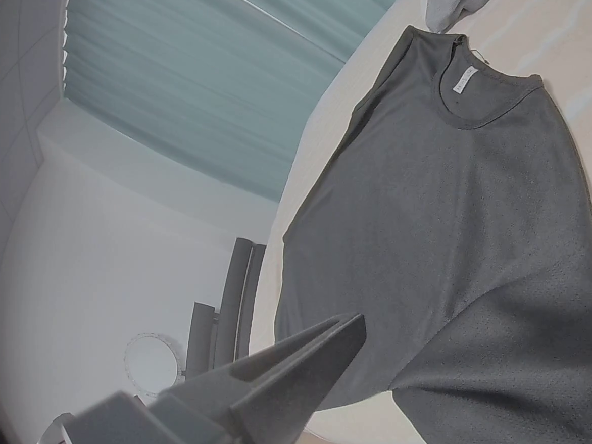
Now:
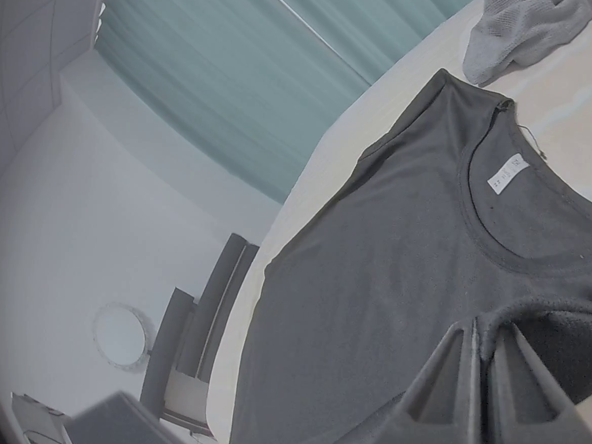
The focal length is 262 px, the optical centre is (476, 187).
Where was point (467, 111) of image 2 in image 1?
[433, 52]
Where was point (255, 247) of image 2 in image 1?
[262, 245]
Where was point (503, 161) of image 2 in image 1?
[462, 74]
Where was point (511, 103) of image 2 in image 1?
[464, 37]
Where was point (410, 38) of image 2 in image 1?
[376, 11]
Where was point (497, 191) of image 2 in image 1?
[460, 91]
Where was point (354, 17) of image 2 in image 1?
[317, 4]
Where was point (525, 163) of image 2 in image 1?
[475, 70]
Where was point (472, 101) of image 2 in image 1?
[436, 44]
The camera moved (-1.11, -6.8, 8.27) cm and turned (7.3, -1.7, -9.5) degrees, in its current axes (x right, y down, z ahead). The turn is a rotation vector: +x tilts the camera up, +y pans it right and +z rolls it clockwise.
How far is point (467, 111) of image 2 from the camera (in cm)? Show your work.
Match in image 1: (433, 52)
Lens distortion: too large to triangulate
Estimated depth ≈ 28.1 cm
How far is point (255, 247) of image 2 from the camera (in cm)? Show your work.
Match in image 1: (262, 245)
Lens distortion: too large to triangulate
Estimated depth ≈ 179.8 cm
